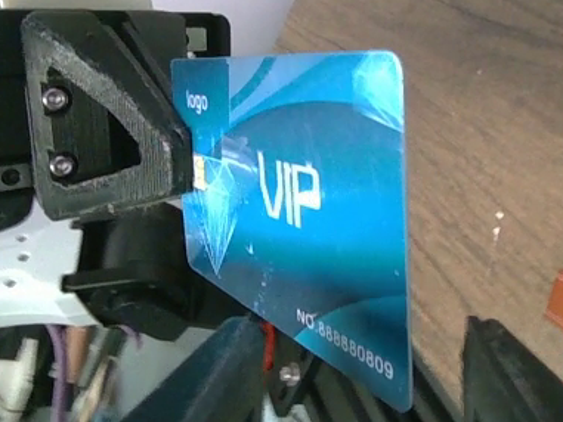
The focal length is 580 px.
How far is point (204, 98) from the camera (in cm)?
12.8
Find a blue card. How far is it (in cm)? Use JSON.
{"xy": [296, 204], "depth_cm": 10.6}
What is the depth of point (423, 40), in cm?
40.8
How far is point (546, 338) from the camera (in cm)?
25.7
